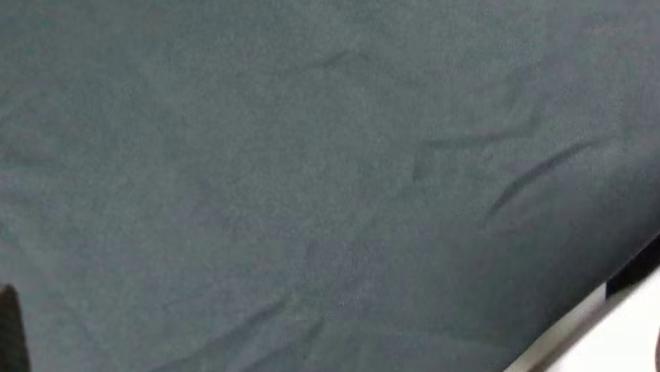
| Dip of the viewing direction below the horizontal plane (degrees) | 84° |
